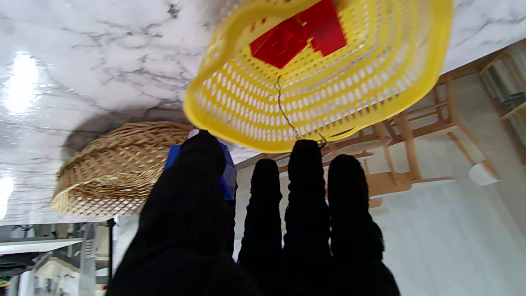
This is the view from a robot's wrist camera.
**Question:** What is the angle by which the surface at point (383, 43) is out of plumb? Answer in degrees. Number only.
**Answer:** 29

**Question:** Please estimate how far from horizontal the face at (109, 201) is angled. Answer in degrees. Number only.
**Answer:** 60

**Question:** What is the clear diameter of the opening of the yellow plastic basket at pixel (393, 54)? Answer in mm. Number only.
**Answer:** 165

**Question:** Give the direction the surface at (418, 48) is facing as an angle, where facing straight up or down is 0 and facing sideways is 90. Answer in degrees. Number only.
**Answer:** 83

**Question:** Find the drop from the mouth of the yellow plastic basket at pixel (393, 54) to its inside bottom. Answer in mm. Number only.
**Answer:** 66

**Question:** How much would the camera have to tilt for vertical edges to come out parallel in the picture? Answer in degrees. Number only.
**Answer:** 22

